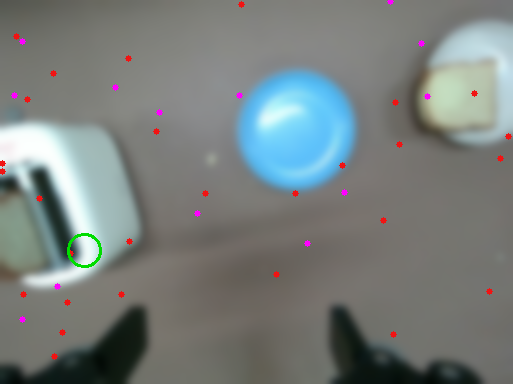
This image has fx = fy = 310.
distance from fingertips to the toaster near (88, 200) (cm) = 34.1
